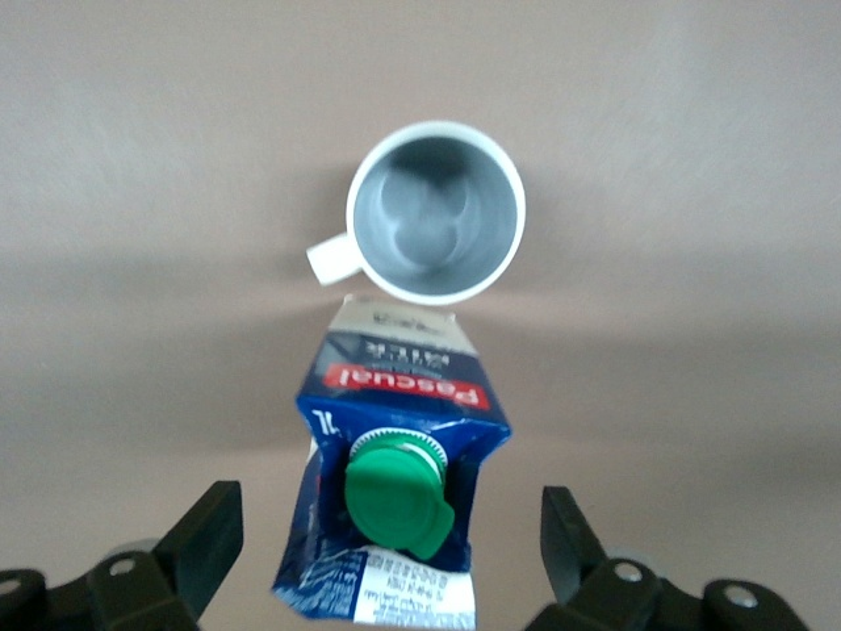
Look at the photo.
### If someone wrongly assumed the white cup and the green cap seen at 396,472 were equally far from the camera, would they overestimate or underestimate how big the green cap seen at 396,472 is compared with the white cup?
Overestimate.

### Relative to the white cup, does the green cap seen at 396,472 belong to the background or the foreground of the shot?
The foreground.

